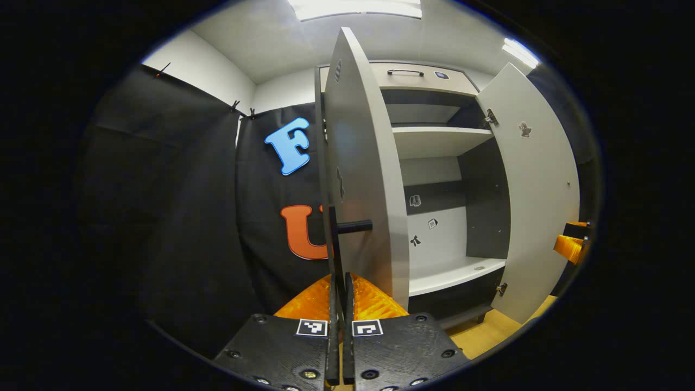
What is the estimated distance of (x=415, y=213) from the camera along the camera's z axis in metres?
0.595

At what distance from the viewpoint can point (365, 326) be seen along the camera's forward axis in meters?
0.059

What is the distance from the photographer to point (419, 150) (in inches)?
19.07

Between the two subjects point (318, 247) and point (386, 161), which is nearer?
point (386, 161)

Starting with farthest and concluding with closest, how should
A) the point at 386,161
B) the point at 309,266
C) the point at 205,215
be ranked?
1. the point at 309,266
2. the point at 205,215
3. the point at 386,161

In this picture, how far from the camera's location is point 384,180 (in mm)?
113

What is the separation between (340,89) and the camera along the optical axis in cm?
19.5

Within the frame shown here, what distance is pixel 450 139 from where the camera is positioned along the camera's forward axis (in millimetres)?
388

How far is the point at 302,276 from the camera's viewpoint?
2.178 ft

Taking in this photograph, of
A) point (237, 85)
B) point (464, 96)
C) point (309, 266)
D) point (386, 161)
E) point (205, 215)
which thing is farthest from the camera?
point (237, 85)

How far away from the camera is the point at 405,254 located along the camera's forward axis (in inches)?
4.31

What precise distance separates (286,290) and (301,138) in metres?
0.818

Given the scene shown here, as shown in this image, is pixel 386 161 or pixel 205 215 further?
pixel 205 215

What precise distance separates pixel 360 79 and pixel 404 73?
0.366 m

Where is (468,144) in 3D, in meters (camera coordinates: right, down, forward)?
(0.382, -0.192, 0.420)

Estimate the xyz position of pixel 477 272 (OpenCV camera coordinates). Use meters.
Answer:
(0.353, 0.227, 0.327)

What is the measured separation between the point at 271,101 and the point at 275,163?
3.851 ft

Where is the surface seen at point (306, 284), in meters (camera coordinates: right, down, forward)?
(-0.174, 0.429, 0.657)

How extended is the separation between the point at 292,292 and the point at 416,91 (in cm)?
95.1

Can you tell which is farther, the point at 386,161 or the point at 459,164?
the point at 459,164

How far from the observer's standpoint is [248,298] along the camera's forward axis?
54.2 cm

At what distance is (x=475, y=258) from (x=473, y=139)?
485 mm

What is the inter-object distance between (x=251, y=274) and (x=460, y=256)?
0.909 m
